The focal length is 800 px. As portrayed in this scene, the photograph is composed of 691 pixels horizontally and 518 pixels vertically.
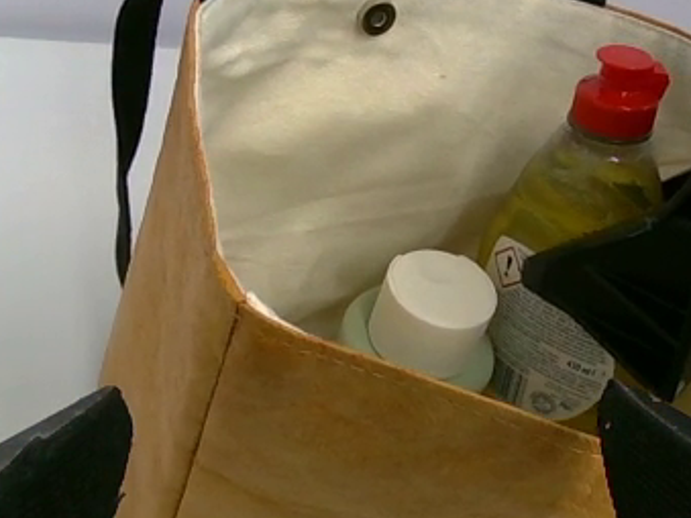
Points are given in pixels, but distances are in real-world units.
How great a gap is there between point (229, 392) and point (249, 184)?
0.164m

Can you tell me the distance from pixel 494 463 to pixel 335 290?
0.753 ft

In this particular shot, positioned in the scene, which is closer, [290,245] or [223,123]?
[223,123]

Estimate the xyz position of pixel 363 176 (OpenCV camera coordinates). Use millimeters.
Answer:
(8, -35, 340)

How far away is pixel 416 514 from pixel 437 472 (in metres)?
0.017

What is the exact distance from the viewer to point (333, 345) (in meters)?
0.151

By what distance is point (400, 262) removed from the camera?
1.077 ft

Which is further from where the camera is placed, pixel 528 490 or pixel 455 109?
pixel 455 109

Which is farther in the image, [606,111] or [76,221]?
[76,221]

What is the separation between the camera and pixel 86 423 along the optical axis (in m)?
0.130

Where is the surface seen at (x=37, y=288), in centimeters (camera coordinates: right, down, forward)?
(-18.0, 1.8, 47.2)

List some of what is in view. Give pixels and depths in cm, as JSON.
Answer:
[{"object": "metal snap", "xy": [380, 15], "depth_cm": 29.3}, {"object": "pale-capped bottle", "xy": [431, 311], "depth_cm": 31.3}]

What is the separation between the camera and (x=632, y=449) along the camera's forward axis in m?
0.130

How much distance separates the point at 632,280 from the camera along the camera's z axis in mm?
273

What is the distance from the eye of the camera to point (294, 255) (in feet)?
1.183

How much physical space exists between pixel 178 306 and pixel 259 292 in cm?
17.9

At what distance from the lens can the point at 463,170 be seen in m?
0.351

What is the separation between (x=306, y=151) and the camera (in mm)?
319
